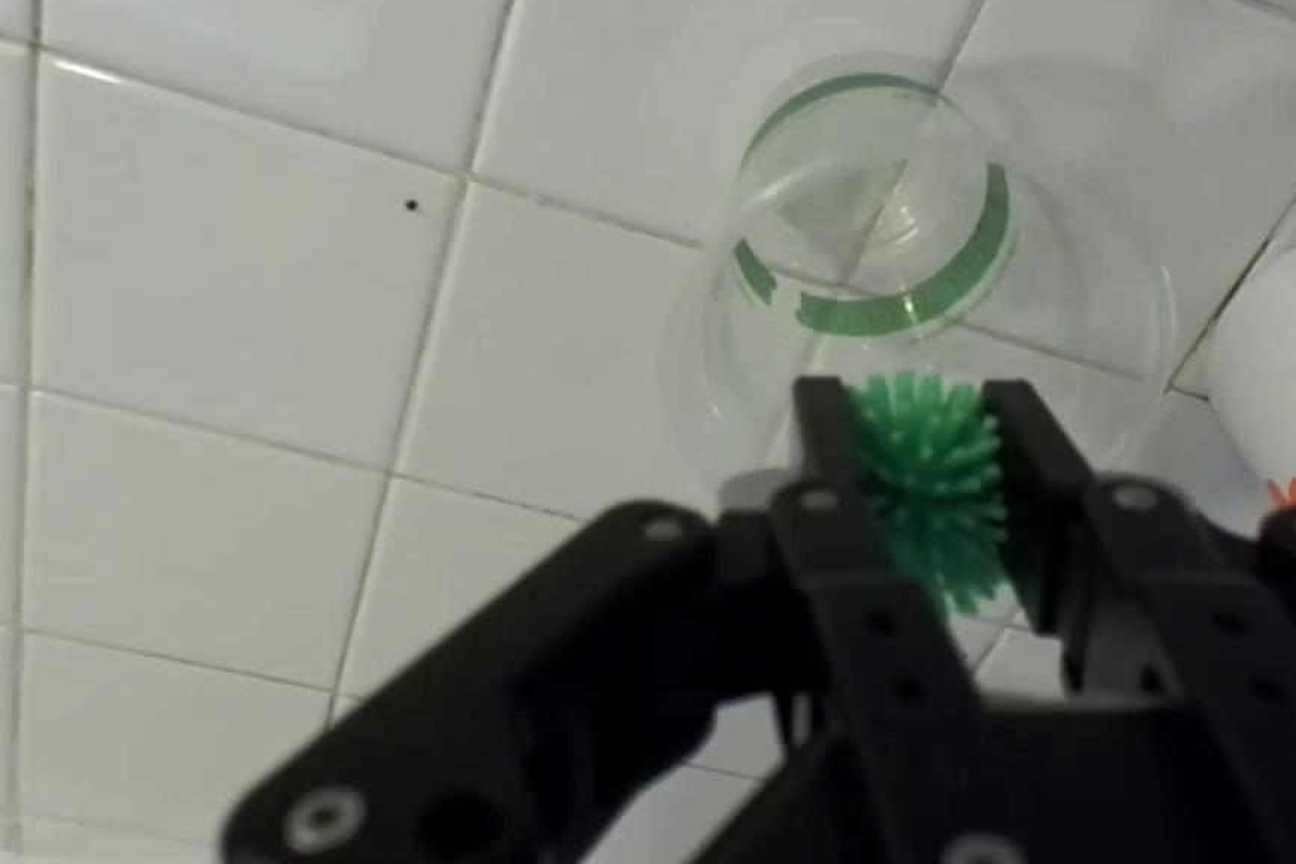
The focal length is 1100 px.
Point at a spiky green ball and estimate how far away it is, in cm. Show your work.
Location: (927, 428)
Opposite edges: (917, 375), (955, 610)
Size in the image = √((955 − 917)² + (610 − 375)²) = 238 px
Actual size ≈ 3.5 cm
Distance from the camera = focal length × actual size / size in the image = 1100 × 3.5 / 238 = 16.2 cm
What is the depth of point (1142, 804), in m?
0.085
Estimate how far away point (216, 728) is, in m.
0.423
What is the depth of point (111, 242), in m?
0.311
